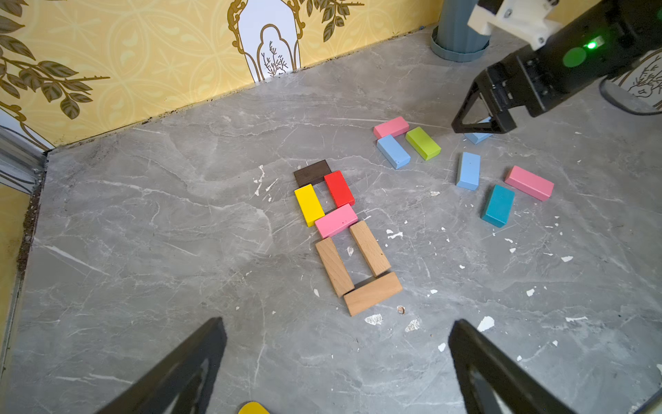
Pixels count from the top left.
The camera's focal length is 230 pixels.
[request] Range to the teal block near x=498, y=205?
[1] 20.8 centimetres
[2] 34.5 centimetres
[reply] 2
